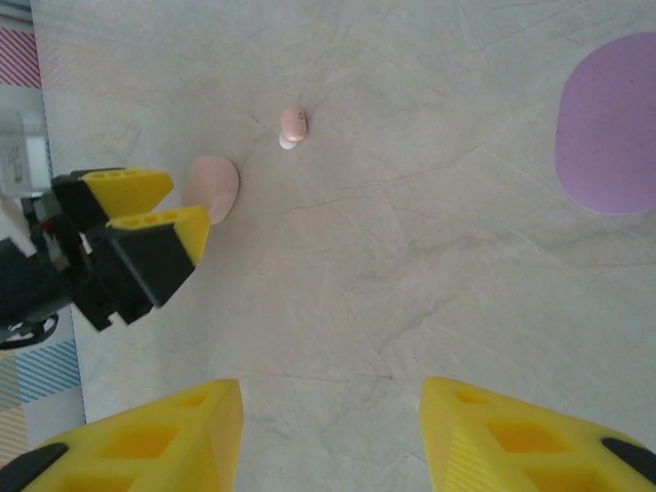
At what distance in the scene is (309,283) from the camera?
0.279m

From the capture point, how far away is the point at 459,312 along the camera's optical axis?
0.208 meters

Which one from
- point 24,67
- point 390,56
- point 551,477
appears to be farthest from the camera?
point 24,67

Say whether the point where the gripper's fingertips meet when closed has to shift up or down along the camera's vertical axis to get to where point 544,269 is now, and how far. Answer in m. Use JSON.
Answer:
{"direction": "up", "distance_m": 0.025}

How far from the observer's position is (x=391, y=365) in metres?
0.242

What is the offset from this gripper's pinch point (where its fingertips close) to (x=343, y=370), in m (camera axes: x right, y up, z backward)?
(0.012, -0.047, -0.175)

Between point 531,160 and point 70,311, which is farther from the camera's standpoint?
point 70,311

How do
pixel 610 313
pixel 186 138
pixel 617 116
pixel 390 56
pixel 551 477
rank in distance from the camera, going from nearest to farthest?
pixel 551 477 < pixel 617 116 < pixel 610 313 < pixel 390 56 < pixel 186 138

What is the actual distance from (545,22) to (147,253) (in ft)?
0.775

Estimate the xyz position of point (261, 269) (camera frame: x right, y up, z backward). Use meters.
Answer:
(-0.048, -0.017, -0.313)

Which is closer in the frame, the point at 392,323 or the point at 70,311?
the point at 392,323

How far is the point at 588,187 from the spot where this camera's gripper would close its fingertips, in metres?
0.122

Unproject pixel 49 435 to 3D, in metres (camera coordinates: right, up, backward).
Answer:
(-0.480, -0.329, -0.699)

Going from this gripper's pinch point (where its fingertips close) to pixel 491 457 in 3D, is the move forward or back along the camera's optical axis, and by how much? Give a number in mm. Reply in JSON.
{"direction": "back", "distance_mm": 35}

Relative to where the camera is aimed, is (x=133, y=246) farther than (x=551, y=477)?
Yes

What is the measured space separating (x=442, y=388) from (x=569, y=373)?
13.1 cm

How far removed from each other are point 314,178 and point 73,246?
0.508ft

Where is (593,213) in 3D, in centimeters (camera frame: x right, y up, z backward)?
(11.1, 1.4, -16.3)

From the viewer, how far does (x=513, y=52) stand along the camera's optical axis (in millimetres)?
176

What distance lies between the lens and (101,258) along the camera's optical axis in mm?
238

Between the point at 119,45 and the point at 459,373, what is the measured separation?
45.8 cm

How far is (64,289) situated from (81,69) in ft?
1.292

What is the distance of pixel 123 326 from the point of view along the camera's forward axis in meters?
0.519

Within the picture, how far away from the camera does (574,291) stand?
0.172m

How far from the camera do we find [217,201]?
0.307 metres

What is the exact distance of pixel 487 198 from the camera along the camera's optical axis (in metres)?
0.191

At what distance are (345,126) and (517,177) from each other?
104mm
